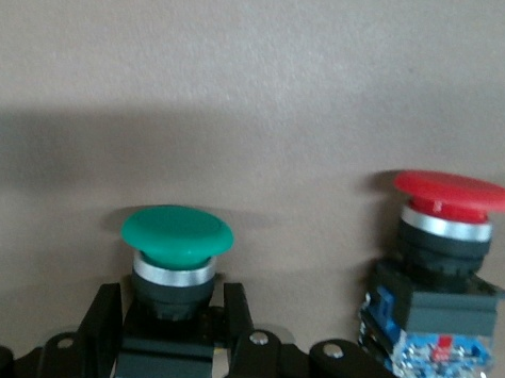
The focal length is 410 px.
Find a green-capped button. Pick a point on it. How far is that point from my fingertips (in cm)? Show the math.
Where the fingertips would meet: pixel (171, 305), depth ≈ 16.4 cm
Green-capped button: pixel (178, 237), depth ≈ 14.0 cm
Forward = object depth - fingertip depth = 14.0 - 16.4 = -2.4 cm
Right of the fingertips ≈ 0.4 cm
Down from the fingertips ≈ -3.2 cm
Total distance = sqrt(forward^2 + right^2 + down^2) = sqrt((-2.4)^2 + 0.4^2 + (-3.2)^2) = 4.0 cm
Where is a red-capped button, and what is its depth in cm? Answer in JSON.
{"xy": [448, 196], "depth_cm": 13.6}
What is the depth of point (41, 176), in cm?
15.3
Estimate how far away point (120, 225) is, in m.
0.16
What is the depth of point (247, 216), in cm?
16.0
